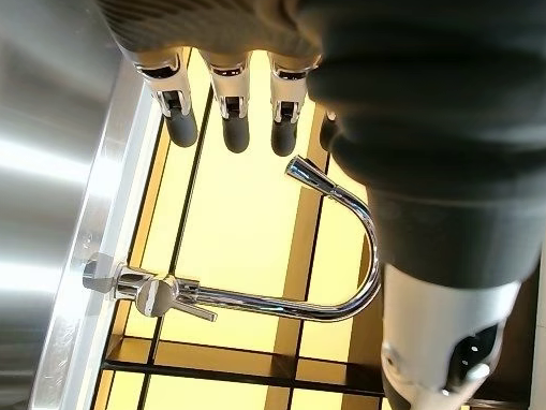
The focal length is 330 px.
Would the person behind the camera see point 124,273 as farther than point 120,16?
Yes

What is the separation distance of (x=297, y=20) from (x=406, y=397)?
92 mm

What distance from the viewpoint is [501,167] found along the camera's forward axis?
0.184ft

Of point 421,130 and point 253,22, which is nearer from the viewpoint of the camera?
point 421,130

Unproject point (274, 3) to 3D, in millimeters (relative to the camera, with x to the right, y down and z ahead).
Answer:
(0, -36, 62)

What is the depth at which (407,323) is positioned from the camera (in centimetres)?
7.7

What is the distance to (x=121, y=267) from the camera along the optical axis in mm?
401

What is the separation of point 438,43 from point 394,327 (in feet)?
0.20

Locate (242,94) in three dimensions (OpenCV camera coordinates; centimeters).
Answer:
(-1.5, -5.5, 17.0)

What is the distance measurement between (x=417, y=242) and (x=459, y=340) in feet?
0.08

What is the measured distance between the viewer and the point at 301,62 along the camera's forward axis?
5.11 inches

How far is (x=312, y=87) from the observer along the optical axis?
2.65 inches

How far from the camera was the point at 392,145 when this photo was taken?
6.2cm

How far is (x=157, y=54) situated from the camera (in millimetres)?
113

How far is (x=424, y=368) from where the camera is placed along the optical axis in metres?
0.08
